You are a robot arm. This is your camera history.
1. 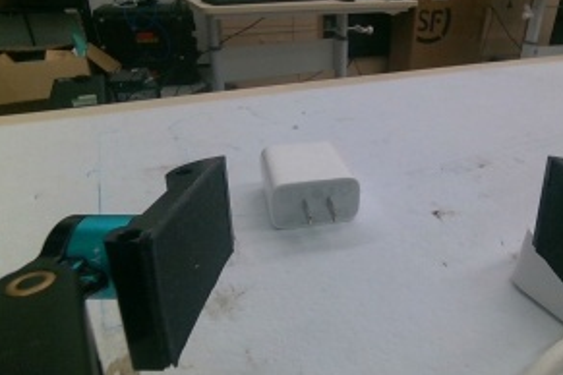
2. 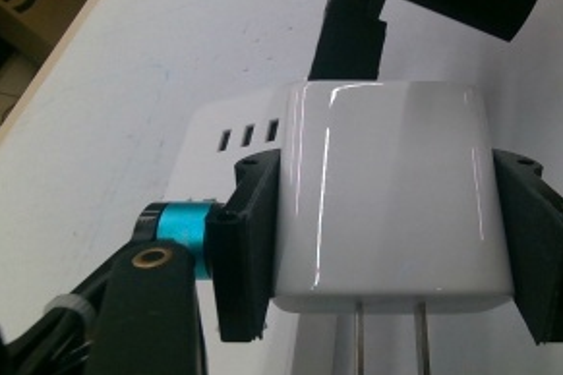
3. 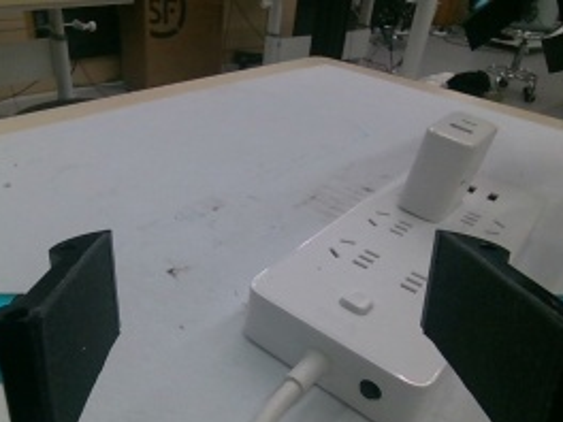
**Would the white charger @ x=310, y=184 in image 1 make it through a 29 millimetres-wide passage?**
no

